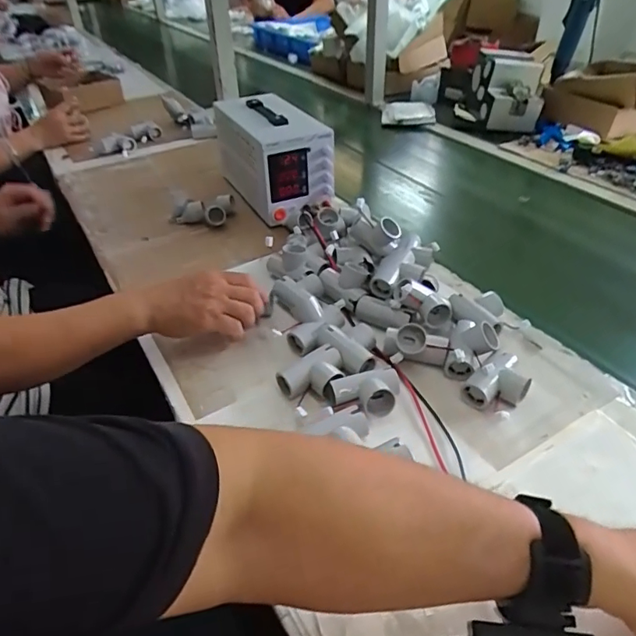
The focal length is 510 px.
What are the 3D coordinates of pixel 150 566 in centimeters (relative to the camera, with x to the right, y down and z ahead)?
(-7.7, 11.4, 23.2)

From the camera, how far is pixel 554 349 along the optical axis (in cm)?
62.8

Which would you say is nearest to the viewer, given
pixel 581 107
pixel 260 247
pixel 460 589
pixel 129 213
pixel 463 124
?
pixel 460 589

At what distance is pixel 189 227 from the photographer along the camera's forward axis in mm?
917

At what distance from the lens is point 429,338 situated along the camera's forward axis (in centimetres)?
60.1

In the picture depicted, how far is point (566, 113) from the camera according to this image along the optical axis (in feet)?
4.006

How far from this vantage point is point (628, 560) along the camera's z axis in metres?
0.301

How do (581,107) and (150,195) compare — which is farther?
(581,107)

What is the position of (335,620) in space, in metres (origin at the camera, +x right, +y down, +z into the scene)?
(0.014, 0.234, 0.394)

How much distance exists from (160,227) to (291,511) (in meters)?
0.757

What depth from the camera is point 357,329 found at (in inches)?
25.00

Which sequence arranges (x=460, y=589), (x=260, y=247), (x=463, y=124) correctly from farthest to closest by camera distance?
(x=463, y=124) → (x=260, y=247) → (x=460, y=589)

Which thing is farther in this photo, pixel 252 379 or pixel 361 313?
pixel 361 313

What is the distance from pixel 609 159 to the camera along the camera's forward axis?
3.464ft

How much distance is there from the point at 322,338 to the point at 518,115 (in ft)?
3.041

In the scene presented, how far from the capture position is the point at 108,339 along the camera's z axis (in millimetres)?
602

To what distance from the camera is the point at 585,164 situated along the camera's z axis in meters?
1.068

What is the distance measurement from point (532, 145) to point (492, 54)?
251 millimetres

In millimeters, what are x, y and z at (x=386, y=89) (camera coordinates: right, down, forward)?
(201, -674, 1496)

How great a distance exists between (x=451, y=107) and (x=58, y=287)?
3.692ft

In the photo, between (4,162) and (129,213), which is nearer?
(129,213)

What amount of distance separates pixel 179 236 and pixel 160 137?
531 mm

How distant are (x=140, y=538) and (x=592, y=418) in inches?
19.10
